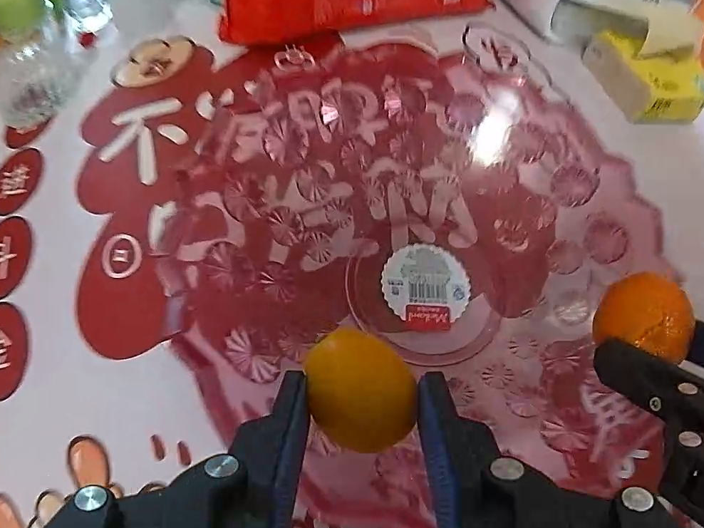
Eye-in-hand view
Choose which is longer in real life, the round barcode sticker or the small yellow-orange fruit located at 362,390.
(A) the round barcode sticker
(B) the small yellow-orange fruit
(A) the round barcode sticker
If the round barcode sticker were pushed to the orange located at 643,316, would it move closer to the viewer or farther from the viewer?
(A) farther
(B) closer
(B) closer
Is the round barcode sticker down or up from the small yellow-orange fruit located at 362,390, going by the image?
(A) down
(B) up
(B) up
